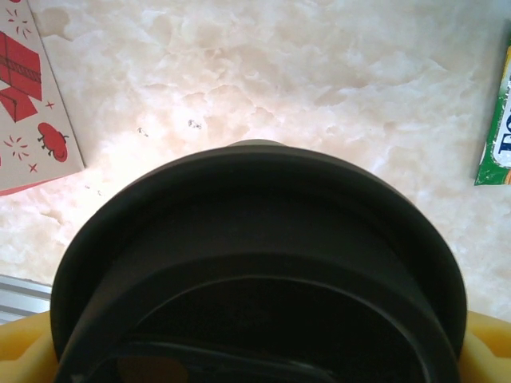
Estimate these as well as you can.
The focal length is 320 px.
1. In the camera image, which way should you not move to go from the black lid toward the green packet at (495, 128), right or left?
left
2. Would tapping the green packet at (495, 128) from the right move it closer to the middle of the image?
yes
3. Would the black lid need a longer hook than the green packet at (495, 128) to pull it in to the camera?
no
